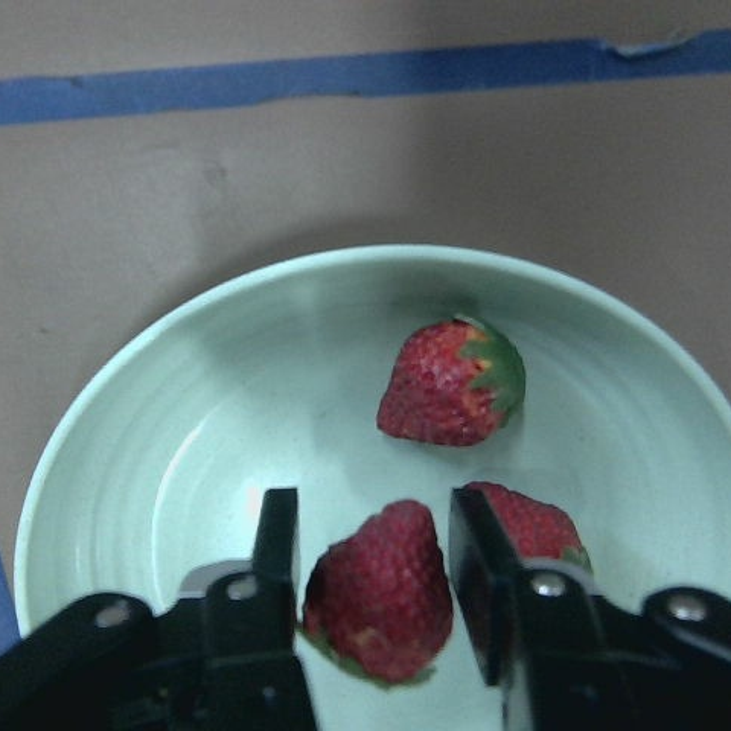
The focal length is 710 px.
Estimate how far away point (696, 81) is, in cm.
17.0
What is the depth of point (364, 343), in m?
0.181
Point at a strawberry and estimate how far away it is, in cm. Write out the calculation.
Position in the image: (376, 602)
Opposite edges: (345, 659), (432, 521)
Apparent span = √((432 - 345)² + (659 - 521)²) = 163 px
Real span ≈ 3.5 cm
Distance from the camera = focal length × real span / apparent span = 710 × 3.5 / 163 = 15.2 cm
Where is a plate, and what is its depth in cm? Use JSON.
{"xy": [250, 389], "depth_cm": 18.6}
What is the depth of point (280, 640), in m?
0.102
